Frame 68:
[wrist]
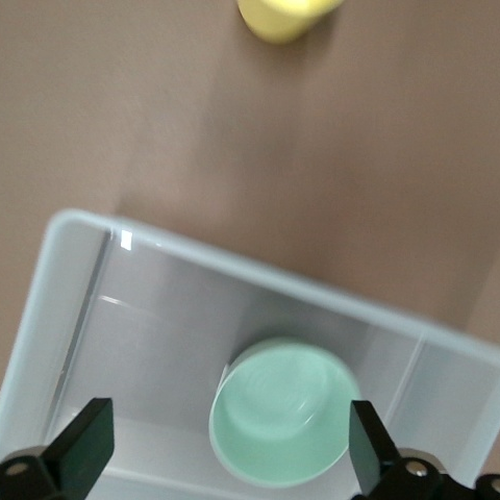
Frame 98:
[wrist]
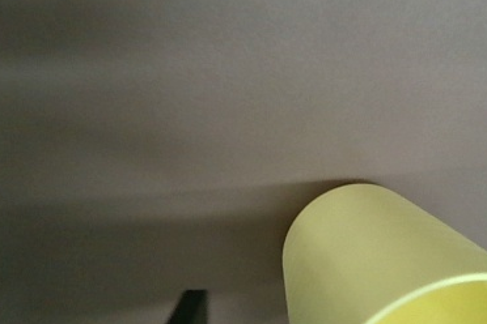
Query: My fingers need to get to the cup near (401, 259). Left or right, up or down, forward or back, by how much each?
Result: Right by 3.7 cm / up by 2.9 cm / back by 2.6 cm
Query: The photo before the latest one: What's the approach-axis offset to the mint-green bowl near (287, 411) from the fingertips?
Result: 17.2 cm
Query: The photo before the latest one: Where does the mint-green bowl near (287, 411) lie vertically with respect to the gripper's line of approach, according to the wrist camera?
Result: Down by 8.7 cm
